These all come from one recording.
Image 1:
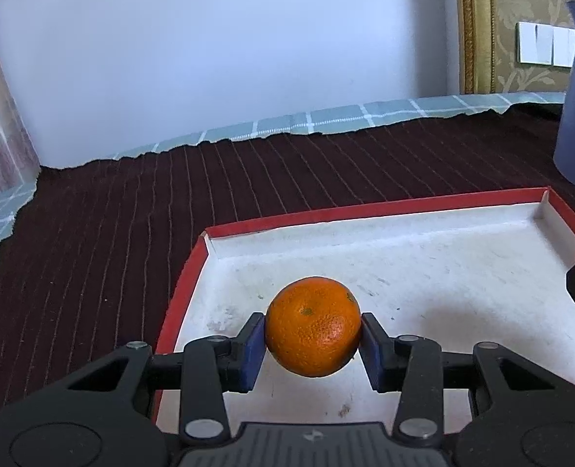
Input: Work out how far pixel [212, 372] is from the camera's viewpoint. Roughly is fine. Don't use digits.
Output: eighty-three millimetres
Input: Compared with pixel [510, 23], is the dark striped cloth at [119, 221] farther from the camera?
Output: no
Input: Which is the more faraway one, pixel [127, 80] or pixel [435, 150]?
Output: pixel [127, 80]
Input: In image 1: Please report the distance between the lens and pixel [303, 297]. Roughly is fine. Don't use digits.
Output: one hundred thirty-seven millimetres
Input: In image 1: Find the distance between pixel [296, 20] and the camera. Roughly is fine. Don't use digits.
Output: seven hundred four millimetres
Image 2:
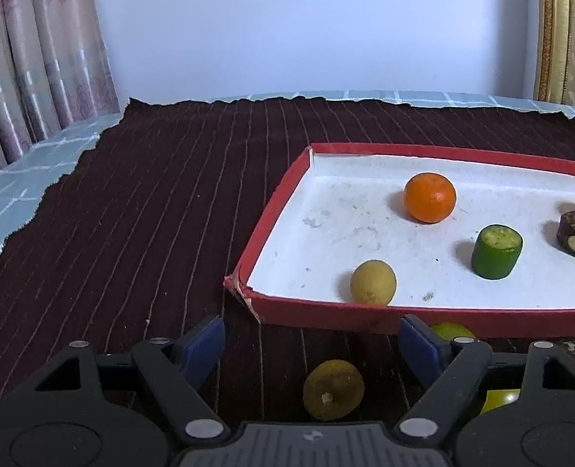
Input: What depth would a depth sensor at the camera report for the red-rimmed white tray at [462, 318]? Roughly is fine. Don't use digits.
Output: one hundred sixty-six millimetres
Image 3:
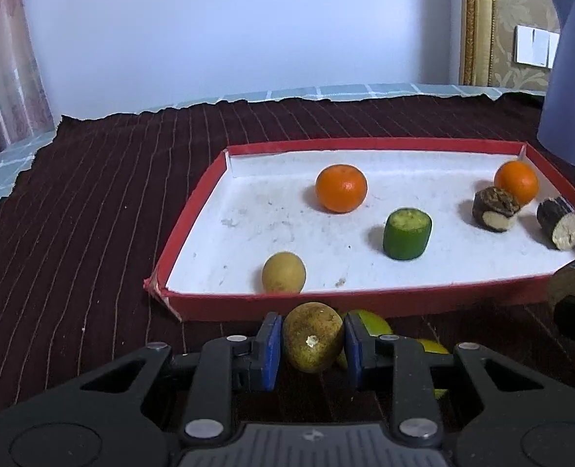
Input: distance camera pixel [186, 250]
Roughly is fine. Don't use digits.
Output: two hundred fifty-four millimetres
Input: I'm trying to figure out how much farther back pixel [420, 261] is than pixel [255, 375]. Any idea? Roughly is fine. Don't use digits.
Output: one hundred forty-six millimetres
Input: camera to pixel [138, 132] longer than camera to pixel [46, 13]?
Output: no
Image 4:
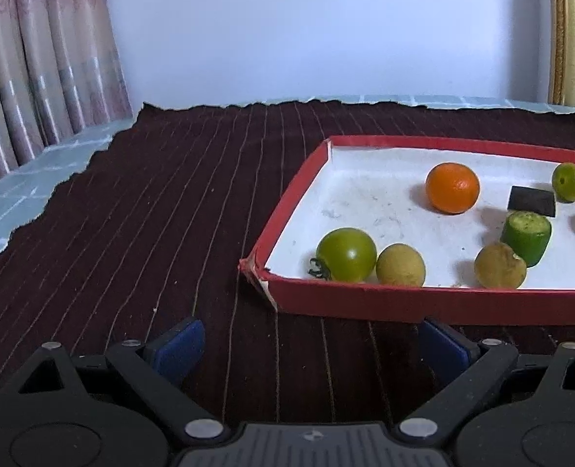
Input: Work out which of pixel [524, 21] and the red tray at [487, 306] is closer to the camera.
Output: the red tray at [487, 306]
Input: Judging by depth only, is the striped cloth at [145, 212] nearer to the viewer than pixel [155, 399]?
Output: no
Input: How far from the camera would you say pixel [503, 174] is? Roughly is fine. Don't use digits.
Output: two hundred ninety-one millimetres
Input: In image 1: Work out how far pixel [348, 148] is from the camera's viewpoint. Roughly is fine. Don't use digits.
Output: four hundred fifty-five millimetres
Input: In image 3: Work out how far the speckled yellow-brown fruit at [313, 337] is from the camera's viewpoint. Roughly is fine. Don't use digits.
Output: one hundred thirty-one millimetres
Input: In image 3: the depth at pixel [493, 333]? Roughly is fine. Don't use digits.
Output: one hundred eighty-eight millimetres
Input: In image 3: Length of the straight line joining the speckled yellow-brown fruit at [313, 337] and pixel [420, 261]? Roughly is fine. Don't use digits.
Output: one hundred forty-four millimetres
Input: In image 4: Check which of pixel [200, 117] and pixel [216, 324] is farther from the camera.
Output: pixel [200, 117]
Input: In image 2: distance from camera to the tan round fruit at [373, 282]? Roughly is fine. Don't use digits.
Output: two hundred two millimetres
